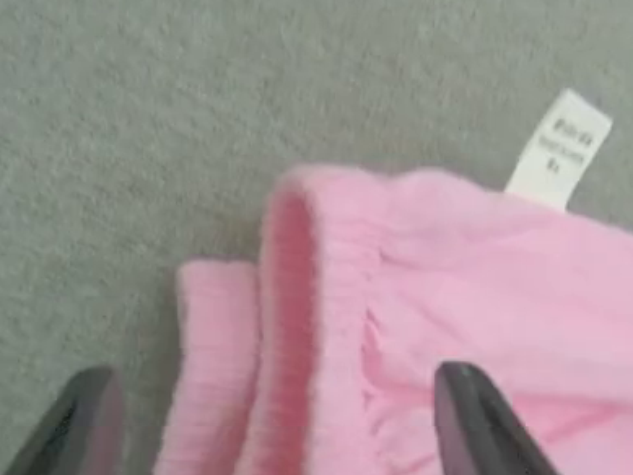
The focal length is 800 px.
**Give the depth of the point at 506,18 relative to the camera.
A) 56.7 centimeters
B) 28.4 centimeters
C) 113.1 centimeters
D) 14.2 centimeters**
B)

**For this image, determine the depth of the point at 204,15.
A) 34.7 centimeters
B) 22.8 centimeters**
B)

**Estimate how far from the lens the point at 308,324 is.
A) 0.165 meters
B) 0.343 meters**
A)

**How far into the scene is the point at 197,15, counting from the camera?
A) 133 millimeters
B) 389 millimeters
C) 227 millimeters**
C)

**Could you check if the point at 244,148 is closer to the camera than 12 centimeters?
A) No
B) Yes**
A)

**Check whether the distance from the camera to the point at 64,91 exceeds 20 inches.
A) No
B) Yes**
A)

